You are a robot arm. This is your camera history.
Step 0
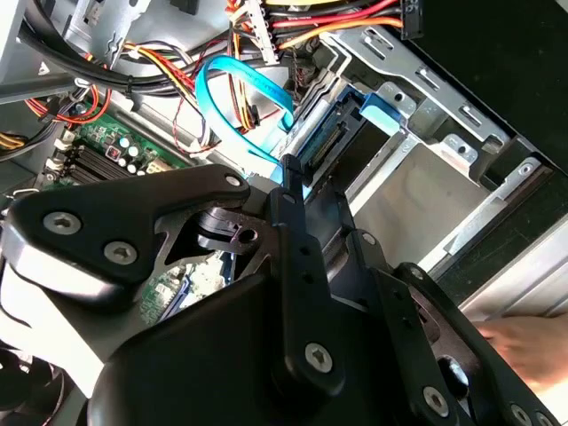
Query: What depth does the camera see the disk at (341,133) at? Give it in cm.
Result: 15.2 centimetres
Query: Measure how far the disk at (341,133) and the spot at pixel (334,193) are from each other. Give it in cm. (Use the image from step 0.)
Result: 2.7 centimetres
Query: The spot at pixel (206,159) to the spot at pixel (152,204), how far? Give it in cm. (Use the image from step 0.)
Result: 22.9 centimetres
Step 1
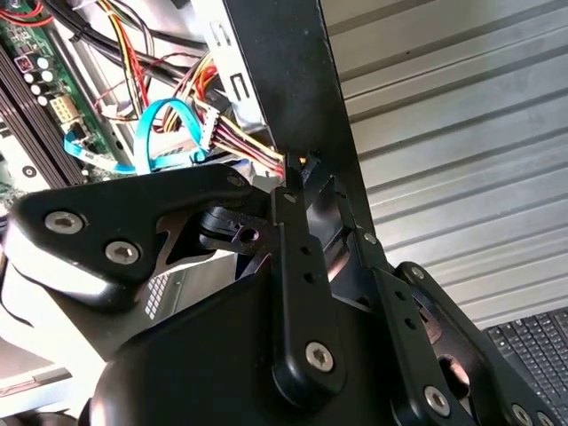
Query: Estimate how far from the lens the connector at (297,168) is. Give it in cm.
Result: 14.6 centimetres
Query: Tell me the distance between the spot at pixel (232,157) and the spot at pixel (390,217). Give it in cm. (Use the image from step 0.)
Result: 14.3 centimetres
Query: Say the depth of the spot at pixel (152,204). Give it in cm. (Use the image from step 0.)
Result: 8.6 centimetres
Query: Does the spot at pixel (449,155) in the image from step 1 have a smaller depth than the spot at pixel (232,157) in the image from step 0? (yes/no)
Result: no
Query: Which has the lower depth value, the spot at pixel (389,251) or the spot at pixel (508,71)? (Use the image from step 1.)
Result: the spot at pixel (508,71)
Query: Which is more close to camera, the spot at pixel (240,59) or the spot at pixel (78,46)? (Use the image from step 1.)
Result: the spot at pixel (240,59)
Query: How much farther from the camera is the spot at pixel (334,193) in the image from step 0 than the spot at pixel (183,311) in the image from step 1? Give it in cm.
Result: 7.6 centimetres
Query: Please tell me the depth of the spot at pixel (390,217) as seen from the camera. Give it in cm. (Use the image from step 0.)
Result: 25.8 centimetres
